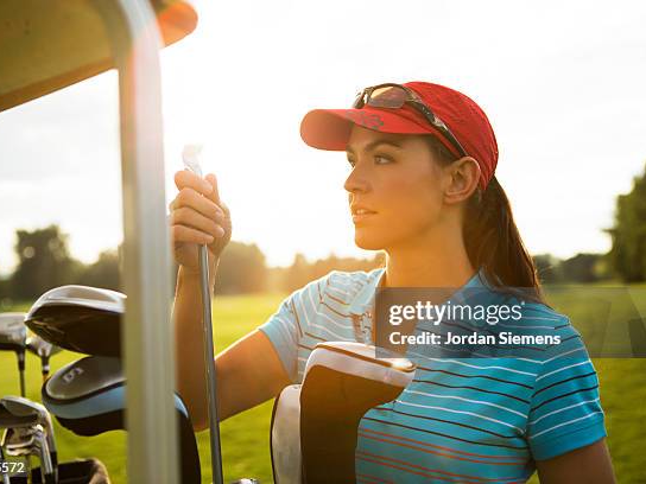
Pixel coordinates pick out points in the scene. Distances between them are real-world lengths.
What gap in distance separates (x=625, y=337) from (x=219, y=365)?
1.50m

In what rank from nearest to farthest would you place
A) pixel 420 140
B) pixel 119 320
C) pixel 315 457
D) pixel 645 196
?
pixel 119 320 → pixel 315 457 → pixel 420 140 → pixel 645 196

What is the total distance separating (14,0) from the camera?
2.75 ft

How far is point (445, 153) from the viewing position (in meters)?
1.51

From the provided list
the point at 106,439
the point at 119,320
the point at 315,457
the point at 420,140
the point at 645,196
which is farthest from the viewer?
the point at 645,196

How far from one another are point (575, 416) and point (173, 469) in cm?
86

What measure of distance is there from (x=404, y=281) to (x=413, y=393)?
0.95 ft

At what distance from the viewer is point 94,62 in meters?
0.91

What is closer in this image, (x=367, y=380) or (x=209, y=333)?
(x=367, y=380)

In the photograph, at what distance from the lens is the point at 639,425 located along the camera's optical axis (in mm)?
6157

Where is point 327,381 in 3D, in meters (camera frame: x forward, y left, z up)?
(1.06, -0.01, -0.22)

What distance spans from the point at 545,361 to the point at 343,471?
450mm

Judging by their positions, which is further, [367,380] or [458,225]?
[458,225]

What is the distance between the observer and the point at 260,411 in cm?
726

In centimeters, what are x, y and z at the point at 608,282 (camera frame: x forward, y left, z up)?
(3607, -1495, -215)

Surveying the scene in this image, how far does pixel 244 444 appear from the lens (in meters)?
5.52

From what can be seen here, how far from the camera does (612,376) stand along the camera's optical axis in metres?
8.71

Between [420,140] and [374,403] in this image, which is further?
[420,140]

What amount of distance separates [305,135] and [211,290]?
0.47m

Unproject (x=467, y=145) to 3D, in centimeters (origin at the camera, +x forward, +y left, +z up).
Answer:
(152, -32, 21)

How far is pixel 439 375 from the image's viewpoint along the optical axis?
55.0 inches

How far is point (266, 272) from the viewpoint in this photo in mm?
34670

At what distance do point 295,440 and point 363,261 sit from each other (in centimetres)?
545
